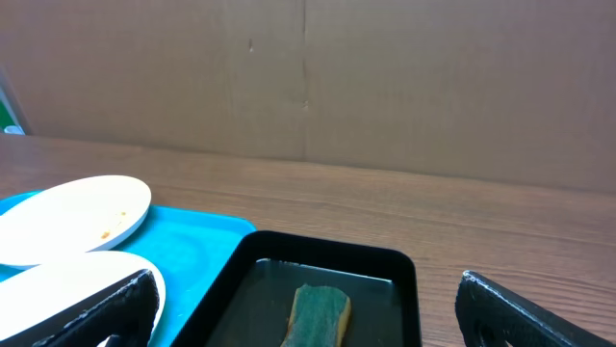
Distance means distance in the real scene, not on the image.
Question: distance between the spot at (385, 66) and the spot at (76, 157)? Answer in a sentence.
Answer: Measured in 3D, the distance from the spot at (385, 66) to the spot at (76, 157) is 67.4 cm.

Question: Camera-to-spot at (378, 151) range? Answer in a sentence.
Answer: The camera's distance to the spot at (378, 151) comes out to 62.4 cm.

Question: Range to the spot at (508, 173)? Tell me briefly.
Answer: The spot at (508, 173) sits 58.2 cm from the camera.

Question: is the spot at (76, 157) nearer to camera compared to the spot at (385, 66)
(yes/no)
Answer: No

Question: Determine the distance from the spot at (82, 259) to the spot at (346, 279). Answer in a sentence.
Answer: The spot at (82, 259) and the spot at (346, 279) sit about 29.6 cm from each other.

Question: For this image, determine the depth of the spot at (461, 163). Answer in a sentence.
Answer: Seen from the camera, the spot at (461, 163) lies at a depth of 59.5 cm.

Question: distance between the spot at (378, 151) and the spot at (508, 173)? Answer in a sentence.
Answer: From the spot at (378, 151) to the spot at (508, 173) it is 24.3 cm.

